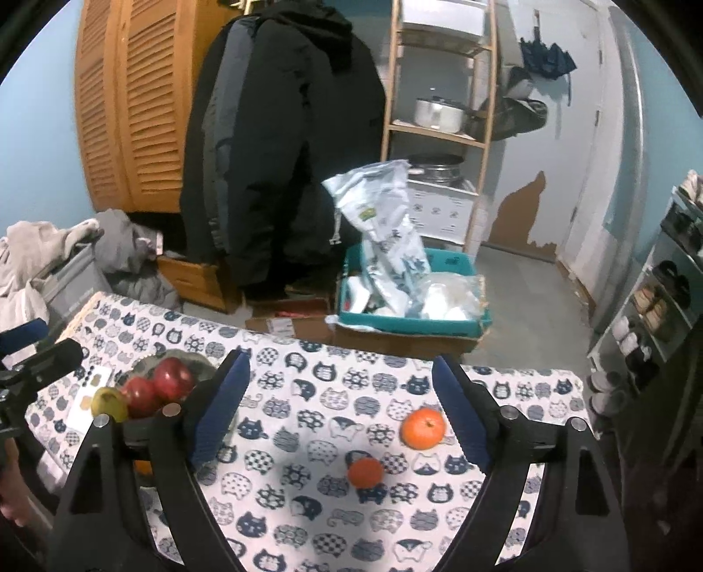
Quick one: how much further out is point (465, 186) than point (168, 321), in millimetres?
approx. 269 mm
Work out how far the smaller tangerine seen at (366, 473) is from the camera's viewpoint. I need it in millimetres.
approx. 273 mm
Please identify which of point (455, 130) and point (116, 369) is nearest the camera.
point (116, 369)
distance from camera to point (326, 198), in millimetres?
approx. 598 mm
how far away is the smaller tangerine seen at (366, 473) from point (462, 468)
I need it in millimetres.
approx. 153 mm
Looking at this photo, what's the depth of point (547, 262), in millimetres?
approx. 1475 mm
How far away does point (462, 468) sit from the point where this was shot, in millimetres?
approx. 300 mm
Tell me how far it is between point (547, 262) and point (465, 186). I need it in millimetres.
approx. 1295 mm
